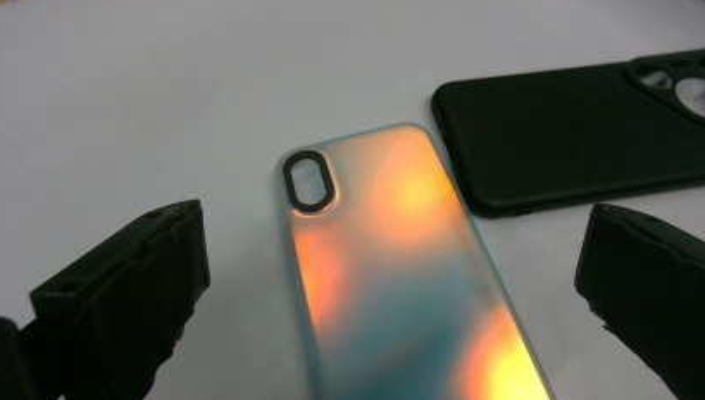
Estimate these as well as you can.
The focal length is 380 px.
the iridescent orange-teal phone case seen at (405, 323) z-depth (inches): 5.4
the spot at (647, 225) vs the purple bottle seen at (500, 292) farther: No purple bottle visible.
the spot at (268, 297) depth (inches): 5.9
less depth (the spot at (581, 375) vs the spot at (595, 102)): spot at (581, 375)
